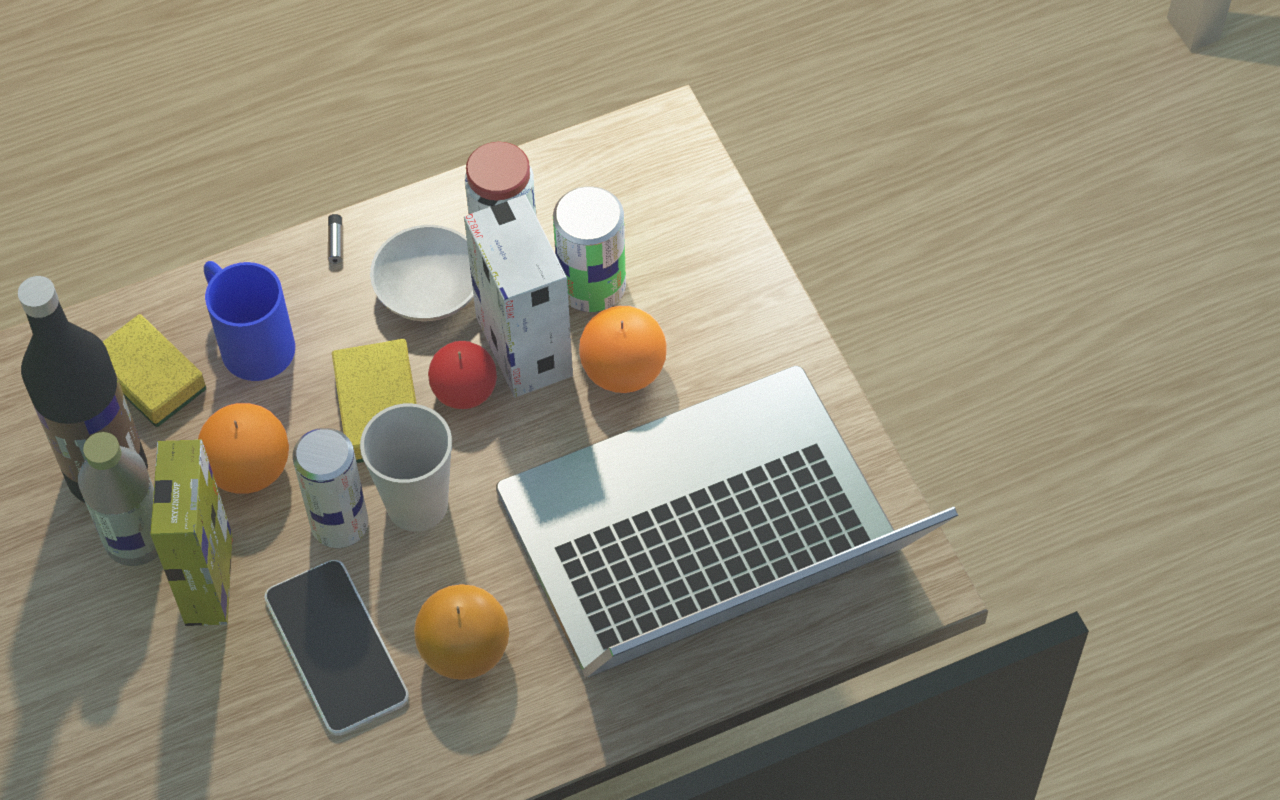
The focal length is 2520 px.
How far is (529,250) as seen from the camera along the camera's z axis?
2.25 metres

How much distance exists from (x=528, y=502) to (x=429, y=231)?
1.015 feet

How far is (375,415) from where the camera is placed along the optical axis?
2230 mm

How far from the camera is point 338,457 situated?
7.167 feet

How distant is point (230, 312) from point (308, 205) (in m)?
0.94

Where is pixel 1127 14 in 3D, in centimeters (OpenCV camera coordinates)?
(66.7, -52.7, 345.2)

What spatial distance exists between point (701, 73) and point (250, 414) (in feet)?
4.24

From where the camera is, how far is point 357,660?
7.294ft

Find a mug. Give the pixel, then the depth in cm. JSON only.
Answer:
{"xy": [249, 319], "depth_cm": 241.3}

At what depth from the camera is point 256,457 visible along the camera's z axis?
2265 millimetres

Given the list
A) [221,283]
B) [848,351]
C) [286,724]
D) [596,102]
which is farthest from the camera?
[596,102]

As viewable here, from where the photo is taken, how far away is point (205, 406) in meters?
2.37

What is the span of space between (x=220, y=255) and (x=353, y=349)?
0.19 metres

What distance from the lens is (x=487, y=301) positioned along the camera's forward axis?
231.6 centimetres

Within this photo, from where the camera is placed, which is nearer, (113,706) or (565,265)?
(113,706)

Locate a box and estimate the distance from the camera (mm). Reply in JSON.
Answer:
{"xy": [192, 532], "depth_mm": 2102}

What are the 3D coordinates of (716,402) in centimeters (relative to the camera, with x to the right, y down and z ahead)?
(7.1, 0.2, 235.1)

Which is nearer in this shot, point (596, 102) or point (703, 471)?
point (703, 471)

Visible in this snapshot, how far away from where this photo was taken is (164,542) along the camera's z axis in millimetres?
2114
